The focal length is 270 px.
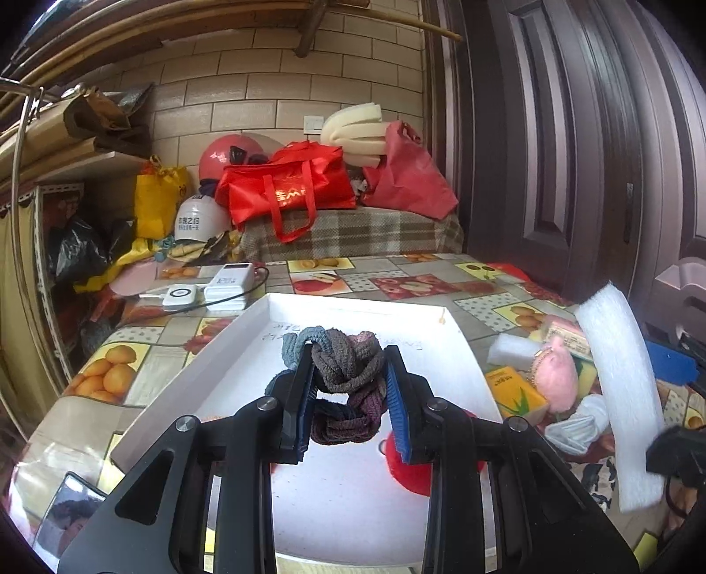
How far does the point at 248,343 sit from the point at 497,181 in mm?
999

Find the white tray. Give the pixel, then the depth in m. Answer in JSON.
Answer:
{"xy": [230, 353], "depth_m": 0.266}

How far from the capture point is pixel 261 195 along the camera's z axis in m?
0.696

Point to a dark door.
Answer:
(574, 154)

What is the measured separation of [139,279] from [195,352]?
1.927ft

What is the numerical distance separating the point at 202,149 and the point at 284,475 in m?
1.136

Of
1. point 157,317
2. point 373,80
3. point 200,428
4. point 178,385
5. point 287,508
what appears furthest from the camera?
point 373,80

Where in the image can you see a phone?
(66, 517)

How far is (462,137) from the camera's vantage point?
2.762 feet

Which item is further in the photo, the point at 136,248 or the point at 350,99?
the point at 350,99

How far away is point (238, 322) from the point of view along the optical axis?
11.36 inches

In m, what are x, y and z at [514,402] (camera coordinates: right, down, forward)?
(0.141, 0.096, 0.186)

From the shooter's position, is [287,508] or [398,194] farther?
[398,194]

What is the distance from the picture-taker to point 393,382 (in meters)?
0.092

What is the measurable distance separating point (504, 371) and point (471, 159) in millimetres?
860

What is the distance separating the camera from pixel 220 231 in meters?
0.810

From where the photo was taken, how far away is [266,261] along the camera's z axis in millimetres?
780

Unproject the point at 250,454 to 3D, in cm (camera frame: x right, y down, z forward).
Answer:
(-2.5, 4.1, 5.5)

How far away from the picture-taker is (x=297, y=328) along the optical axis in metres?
0.354

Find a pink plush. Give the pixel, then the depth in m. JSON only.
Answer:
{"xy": [554, 375], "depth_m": 0.176}

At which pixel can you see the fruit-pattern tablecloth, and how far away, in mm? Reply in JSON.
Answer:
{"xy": [397, 278], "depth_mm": 584}

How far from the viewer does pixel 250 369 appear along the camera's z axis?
0.263m

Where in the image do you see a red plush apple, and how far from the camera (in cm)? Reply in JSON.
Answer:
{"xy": [413, 480], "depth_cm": 12.5}
